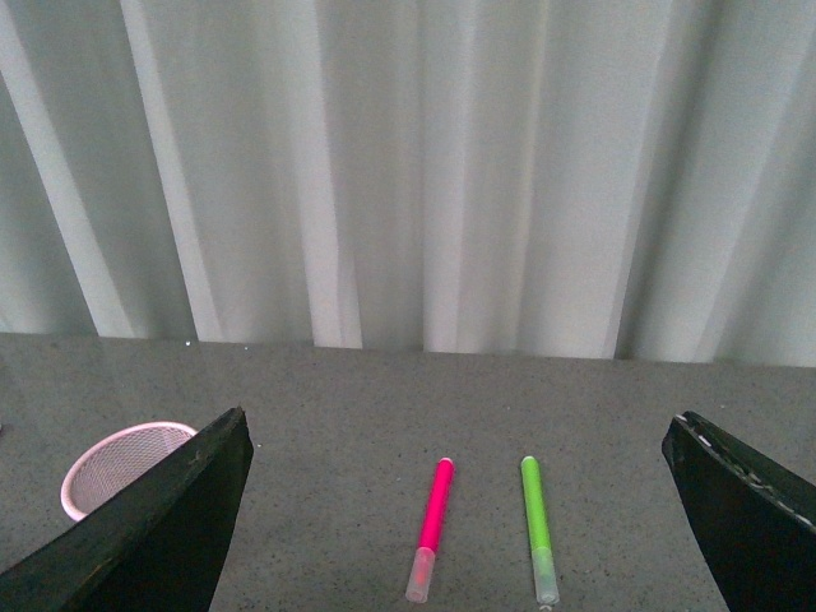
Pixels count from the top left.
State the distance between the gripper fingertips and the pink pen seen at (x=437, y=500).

About 35.3 centimetres straight-line.

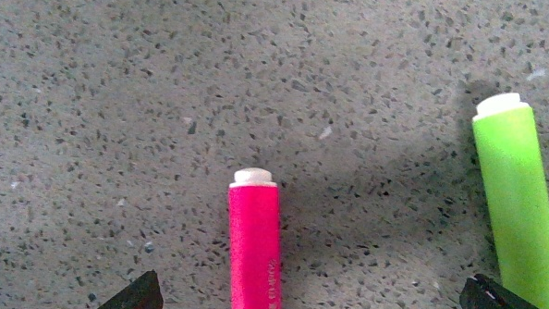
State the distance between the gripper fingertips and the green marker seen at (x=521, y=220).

About 6.3 centimetres straight-line.

